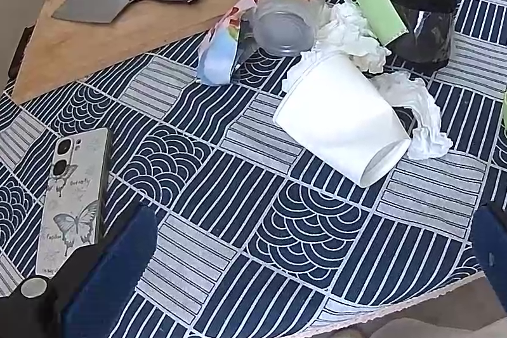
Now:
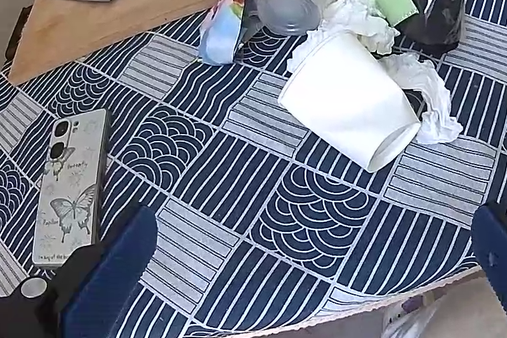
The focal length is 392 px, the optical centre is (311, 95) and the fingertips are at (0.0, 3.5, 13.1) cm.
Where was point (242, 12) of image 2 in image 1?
[238, 34]
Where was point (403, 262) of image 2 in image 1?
[395, 273]
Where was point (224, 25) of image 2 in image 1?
[221, 47]
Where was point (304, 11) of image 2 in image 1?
[298, 33]
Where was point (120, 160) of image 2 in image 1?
[122, 177]
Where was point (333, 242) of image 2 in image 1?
[327, 255]
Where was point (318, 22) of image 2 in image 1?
[311, 43]
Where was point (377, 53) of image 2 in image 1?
[369, 72]
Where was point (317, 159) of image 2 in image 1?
[311, 175]
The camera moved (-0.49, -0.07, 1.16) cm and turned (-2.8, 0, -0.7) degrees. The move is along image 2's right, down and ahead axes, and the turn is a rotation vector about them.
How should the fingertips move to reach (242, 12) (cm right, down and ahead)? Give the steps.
Match in image 1: (238, 34)
Lens distortion: small
With the camera's turn undone = (238, 34) rotated by (2.8, 0, 0.7) degrees = (238, 13)
Shift in x = 238 - 242 = -4 px, too small to triangulate
Depth by eye: about 33.9 cm
Right of the camera: about -6.1 cm
Down from the camera: about -7.4 cm
Offset = (right, down, depth) - fingertips = (-6.1, -7.4, 33.9) - (0.0, 3.5, 13.1) = (-6.1, -10.9, 20.8) cm
Would closing now pinch that exact spot? no
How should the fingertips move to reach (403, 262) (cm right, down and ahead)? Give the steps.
Match in image 1: (395, 273)
Lens distortion: significant, but it mostly cancels in the depth
With the camera's turn undone = (395, 273) rotated by (2.8, 0, 0.7) degrees = (391, 251)
Shift in x = 391 - 403 = -12 px
Pixels from centre = 391 - 311 = 80 px
Depth = (focal length * move right - pixels from centre * move ahead) / shift = (392 * (-0.49) - 80 * 1.16) / (-12) = (-192.08 - 92.8) / (-12) = -284.88 / (-12) = 23.7 cm
Right of the camera: about 6.1 cm
Down from the camera: about 11.1 cm
Offset = (right, down, depth) - fingertips = (6.1, 11.1, 23.7) - (0.0, 3.5, 13.1) = (6.1, 7.6, 10.6) cm
Would closing now pinch that exact spot? no
